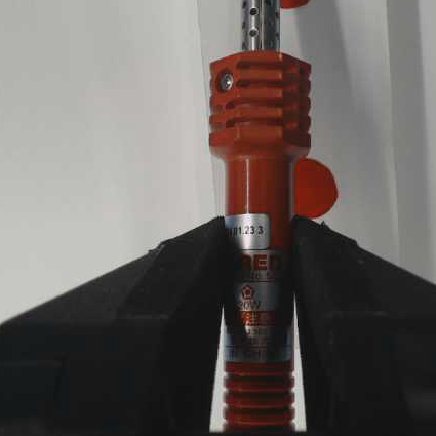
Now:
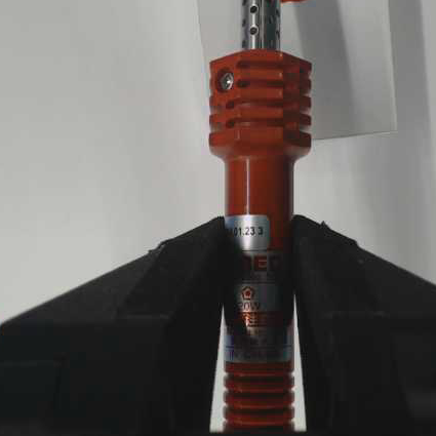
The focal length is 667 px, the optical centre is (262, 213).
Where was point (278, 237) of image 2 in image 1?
moved
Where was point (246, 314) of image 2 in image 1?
moved
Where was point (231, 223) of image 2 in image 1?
on the gripper
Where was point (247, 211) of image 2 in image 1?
moved
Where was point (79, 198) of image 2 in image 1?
hidden
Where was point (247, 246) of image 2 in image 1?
moved
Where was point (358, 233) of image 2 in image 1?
hidden
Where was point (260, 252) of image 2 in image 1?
moved
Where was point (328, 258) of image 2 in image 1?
on the gripper
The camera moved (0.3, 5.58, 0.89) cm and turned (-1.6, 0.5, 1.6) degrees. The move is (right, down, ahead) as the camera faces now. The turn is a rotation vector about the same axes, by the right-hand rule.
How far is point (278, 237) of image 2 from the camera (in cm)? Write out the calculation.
Same point in image 1: it moved, so can't triangulate
Estimated depth ≈ 15.3 cm
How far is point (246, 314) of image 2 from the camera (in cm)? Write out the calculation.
Same point in image 1: it moved, so can't triangulate
Estimated depth ≈ 15.1 cm
